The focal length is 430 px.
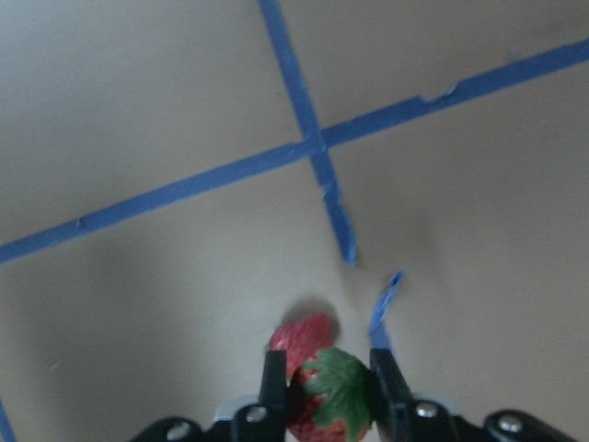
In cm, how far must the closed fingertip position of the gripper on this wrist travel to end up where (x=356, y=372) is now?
2.4

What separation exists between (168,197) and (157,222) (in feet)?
0.049

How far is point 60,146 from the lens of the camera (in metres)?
0.235

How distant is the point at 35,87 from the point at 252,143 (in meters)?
0.127

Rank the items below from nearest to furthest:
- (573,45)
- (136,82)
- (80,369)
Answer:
(573,45) → (136,82) → (80,369)

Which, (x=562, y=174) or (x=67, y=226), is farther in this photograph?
(x=67, y=226)

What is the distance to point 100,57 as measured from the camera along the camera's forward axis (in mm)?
225

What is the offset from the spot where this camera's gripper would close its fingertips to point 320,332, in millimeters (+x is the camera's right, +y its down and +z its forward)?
(0, -5, 44)

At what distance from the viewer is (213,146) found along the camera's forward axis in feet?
0.719

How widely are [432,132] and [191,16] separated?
132 millimetres

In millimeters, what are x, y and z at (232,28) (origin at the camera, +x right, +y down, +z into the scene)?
(-31, -96, 211)

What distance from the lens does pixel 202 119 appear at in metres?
0.219

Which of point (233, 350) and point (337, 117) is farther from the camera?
point (233, 350)

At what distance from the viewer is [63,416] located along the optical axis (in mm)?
254

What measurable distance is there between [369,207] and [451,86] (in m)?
0.067

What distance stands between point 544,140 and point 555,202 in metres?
0.029

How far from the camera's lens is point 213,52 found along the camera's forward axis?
214mm

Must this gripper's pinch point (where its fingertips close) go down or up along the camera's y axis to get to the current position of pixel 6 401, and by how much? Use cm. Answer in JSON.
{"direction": "down", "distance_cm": 5.2}

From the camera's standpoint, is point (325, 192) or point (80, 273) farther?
point (80, 273)

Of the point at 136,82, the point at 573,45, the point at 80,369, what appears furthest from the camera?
the point at 80,369

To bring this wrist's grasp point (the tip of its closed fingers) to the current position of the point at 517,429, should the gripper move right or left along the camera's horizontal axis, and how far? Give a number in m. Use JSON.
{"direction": "right", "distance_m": 0.041}

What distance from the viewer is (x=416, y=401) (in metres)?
0.119

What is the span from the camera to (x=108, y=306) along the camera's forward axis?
24.0 centimetres

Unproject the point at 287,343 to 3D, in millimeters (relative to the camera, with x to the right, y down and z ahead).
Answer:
(-4, 55, 196)

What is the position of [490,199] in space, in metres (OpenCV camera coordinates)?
(0.090, -0.011, 0.199)

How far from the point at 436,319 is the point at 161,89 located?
0.594 ft

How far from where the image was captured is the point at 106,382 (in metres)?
0.246
